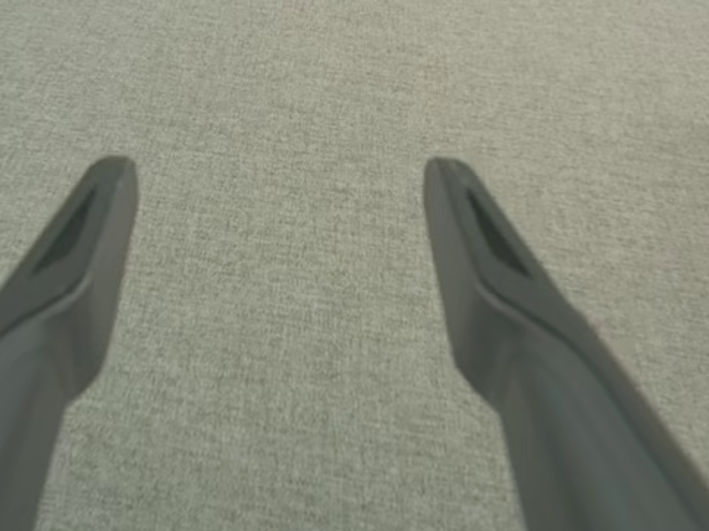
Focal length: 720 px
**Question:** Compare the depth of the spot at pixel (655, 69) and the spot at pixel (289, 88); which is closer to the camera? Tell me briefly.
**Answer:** The spot at pixel (289, 88) is nearer the lens.

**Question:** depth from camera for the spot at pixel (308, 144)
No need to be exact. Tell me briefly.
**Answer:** Roughly 24 centimeters from the viewpoint.

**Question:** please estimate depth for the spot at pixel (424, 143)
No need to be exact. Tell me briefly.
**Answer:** Estimated at 25 centimeters.

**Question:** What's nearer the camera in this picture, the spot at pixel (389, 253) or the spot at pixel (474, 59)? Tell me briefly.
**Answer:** The spot at pixel (389, 253) is closer.

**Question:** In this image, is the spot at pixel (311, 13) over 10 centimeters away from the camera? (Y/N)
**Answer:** Y

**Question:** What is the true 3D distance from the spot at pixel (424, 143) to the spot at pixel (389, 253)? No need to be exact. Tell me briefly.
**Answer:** Approximately 5 centimeters.

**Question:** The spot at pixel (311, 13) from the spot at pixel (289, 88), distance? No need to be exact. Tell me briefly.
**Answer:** Estimated: 5 centimeters.

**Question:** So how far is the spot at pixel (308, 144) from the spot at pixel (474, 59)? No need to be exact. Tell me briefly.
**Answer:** Around 9 centimeters, point to point.

